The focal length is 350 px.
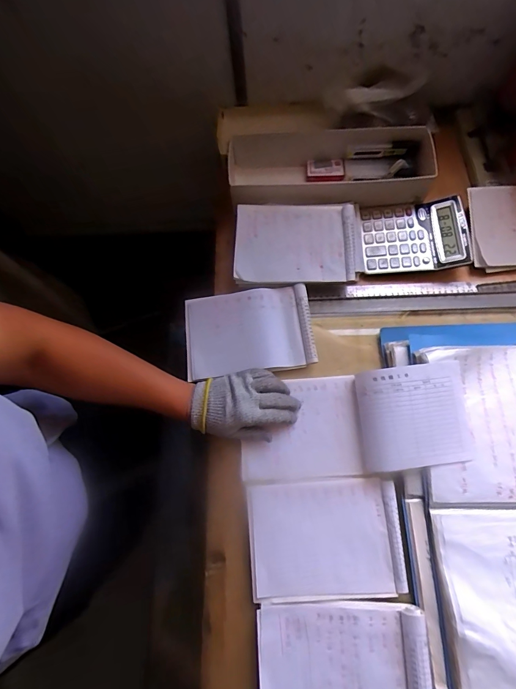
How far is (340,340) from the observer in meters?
0.56

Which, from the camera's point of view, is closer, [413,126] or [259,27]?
[259,27]

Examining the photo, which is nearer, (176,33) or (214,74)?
(176,33)

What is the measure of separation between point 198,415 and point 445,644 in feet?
1.36

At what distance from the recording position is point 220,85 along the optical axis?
1.995 ft

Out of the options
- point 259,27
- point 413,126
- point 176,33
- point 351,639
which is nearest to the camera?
point 351,639

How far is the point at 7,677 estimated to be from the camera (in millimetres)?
575

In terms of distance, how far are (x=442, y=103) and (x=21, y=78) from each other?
757 mm

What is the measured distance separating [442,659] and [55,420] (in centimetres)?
58.3

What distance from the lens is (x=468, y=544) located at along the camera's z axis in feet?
1.47

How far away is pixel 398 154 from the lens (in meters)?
0.62

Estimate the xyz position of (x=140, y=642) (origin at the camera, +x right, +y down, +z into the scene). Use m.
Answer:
(-0.215, 0.546, 0.636)

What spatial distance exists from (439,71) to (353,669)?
3.060 ft

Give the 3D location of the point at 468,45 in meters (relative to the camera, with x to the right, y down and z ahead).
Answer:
(0.360, -0.512, 0.595)

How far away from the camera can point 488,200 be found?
0.57 m

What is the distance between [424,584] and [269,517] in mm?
217

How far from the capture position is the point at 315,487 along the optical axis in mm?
481

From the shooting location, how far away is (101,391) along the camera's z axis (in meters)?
0.42

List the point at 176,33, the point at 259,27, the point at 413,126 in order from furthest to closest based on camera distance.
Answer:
1. the point at 413,126
2. the point at 259,27
3. the point at 176,33

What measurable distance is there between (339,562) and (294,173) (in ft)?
2.11

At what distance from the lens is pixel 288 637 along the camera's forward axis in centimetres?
43.9

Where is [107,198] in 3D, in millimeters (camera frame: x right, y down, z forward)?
(-332, -322, 768)

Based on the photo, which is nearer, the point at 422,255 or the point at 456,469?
the point at 456,469
